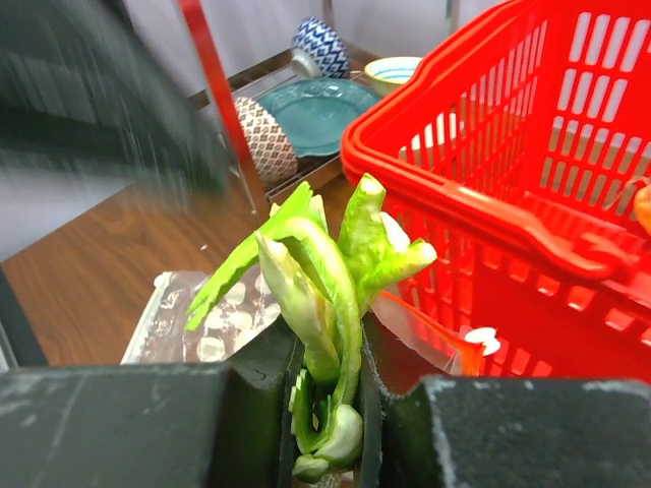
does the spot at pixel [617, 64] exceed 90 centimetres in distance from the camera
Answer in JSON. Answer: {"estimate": false}
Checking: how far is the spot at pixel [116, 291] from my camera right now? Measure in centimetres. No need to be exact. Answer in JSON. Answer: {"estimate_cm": 50}
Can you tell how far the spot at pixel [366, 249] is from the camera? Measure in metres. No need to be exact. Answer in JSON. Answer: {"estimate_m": 0.10}
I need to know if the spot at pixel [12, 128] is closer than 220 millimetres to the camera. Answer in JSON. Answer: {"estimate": true}
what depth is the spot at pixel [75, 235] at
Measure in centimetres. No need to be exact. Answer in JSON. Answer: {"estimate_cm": 59}
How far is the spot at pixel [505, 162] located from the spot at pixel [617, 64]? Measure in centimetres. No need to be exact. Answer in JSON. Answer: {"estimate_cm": 13}
